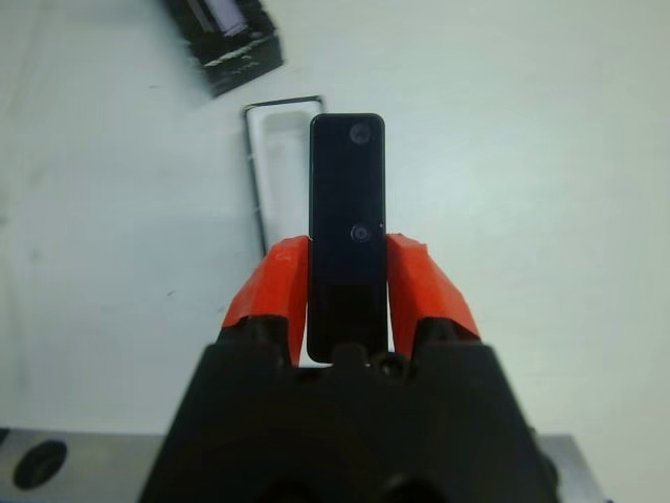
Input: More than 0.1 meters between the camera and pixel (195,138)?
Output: yes
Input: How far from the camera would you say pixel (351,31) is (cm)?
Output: ~21.2 centimeters
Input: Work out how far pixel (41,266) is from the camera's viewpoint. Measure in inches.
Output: ~7.4 inches
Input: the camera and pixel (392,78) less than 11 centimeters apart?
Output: no
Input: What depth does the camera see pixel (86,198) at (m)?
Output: ~0.193 meters
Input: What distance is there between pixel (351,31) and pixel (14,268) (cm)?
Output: ~26.4 centimeters
